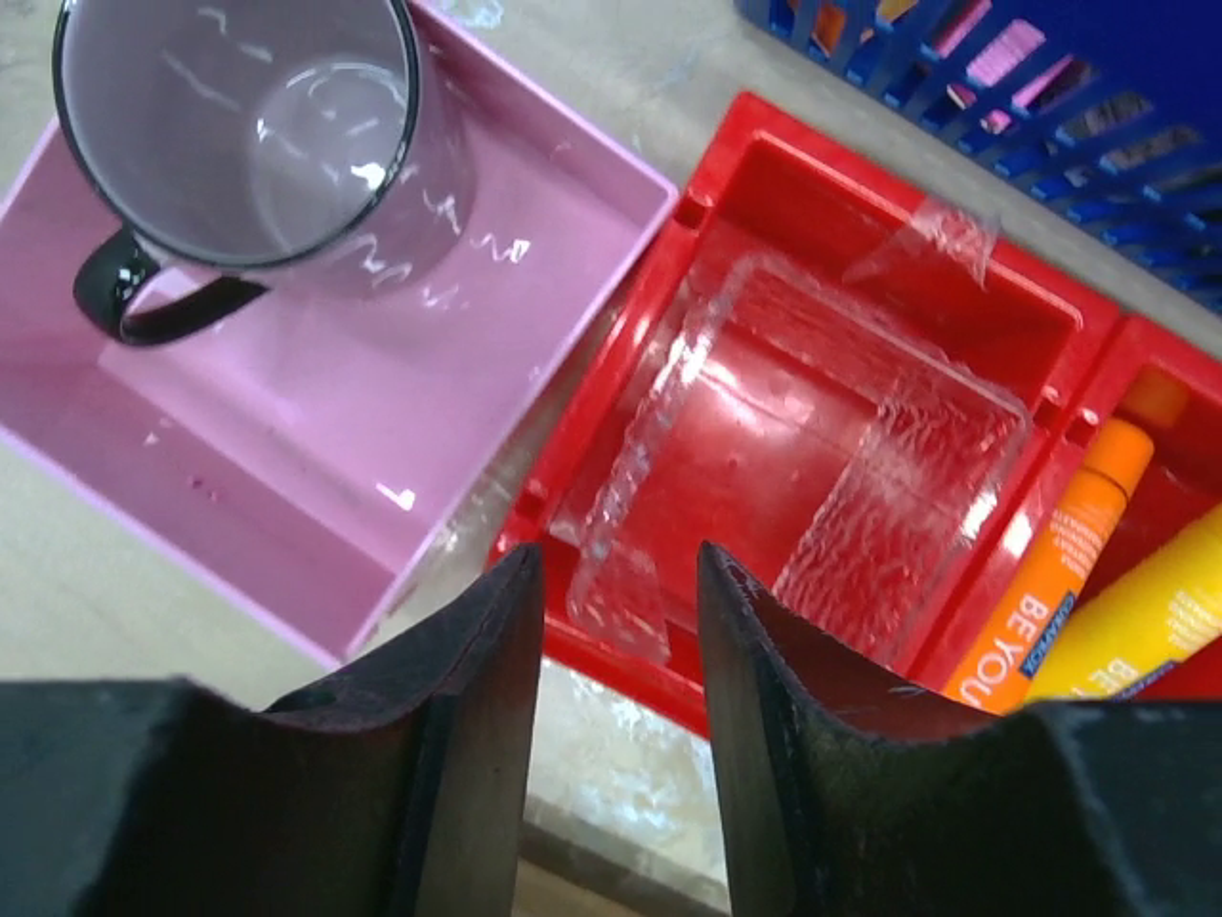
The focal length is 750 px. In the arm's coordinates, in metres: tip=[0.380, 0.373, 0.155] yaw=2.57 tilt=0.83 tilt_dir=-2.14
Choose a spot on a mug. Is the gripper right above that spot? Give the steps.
Mug: pixel (270, 142)
Spot straight below the gripper: (621, 535)
Error right in the image ~ -0.124 m
Error up in the image ~ 0.127 m
Image right, in the arm's axes = (cos(yaw), sin(yaw)) = (cos(2.57), sin(2.57)) = (-0.841, 0.541)
Image up, in the arm's axes = (-sin(yaw), cos(yaw)) = (-0.541, -0.841)
Move = error right * image right + error up * image up = -0.124 * (-0.841, 0.541) + 0.127 * (-0.541, -0.841) = (0.036, -0.174) m
Target = tip + move = (0.380, 0.373) + (0.036, -0.174) = (0.416, 0.199) m
Distance to move = sqrt(0.036**2 + (-0.174)**2) = 0.178 m
Lined up (within 0.02 m)? 0.178 >= 0.02, so no
